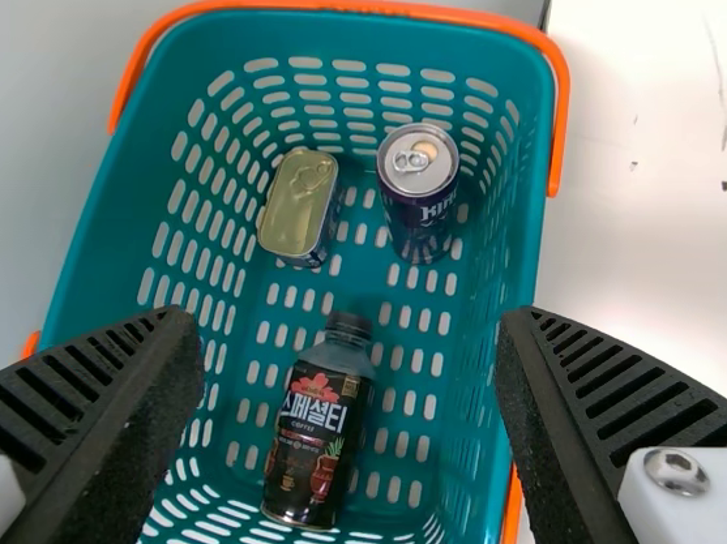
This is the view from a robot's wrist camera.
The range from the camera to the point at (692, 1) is 35.9 centimeters.
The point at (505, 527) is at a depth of 22.6 centimeters.
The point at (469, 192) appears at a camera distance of 47.2 centimeters.
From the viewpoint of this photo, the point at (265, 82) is 41.5 centimeters away.
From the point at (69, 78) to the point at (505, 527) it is 48.6 centimeters.
